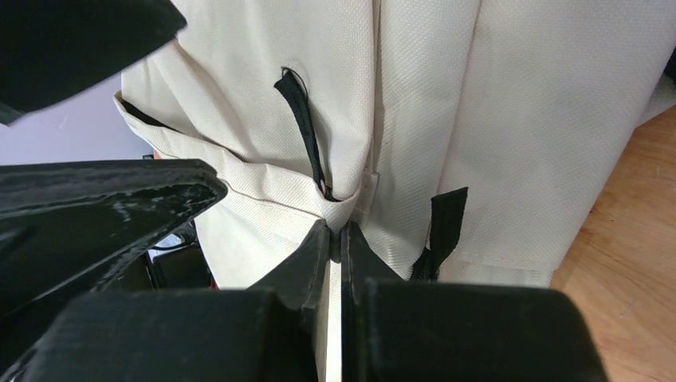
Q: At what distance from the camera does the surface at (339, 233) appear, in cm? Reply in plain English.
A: 13.0 cm or so.
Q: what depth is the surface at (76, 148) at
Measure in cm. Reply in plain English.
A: 55.9 cm.
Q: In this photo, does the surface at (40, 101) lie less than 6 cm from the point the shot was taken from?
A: no
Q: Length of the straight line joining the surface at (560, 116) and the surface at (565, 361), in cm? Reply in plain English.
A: Roughly 9.4 cm in a straight line.
